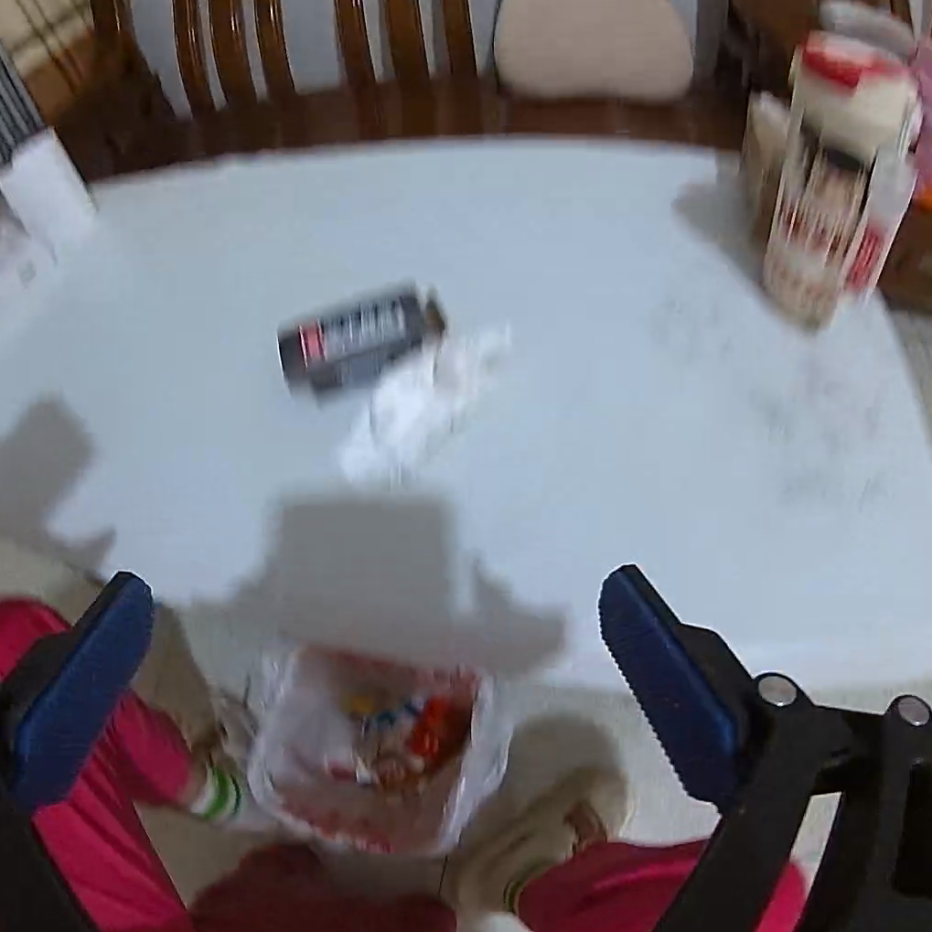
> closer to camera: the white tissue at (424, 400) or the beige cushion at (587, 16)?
the white tissue
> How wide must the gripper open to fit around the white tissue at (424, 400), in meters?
0.051 m
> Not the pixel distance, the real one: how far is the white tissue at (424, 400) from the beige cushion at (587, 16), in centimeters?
105.4 cm
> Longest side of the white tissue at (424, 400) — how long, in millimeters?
106 mm
